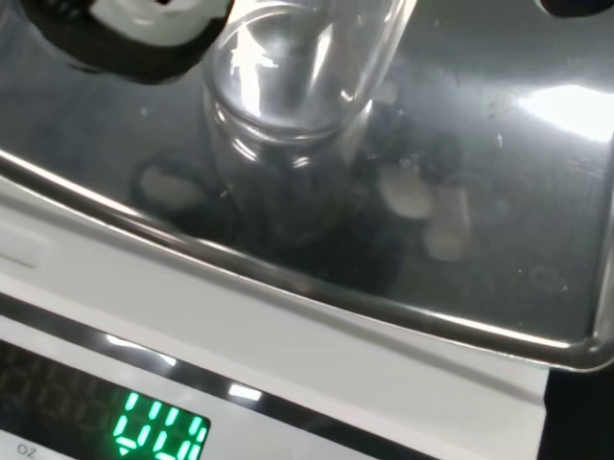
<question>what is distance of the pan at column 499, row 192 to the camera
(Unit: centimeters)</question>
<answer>approximately 15.7 cm</answer>
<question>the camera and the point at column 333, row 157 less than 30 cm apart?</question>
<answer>yes</answer>
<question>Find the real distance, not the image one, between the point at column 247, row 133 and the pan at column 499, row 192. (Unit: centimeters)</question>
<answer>approximately 6.9 cm</answer>
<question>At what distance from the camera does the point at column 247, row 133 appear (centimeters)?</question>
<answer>approximately 15.7 cm</answer>
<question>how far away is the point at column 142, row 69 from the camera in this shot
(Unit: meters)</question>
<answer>approximately 0.160 m</answer>
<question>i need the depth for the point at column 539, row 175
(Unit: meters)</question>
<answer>approximately 0.159 m</answer>
